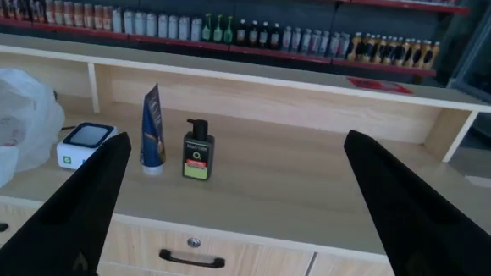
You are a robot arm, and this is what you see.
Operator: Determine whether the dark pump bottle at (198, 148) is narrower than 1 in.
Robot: No.
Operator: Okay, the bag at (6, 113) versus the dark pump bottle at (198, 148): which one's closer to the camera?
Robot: The dark pump bottle.
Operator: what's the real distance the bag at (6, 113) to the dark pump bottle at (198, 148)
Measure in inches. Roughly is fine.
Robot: 20 in.
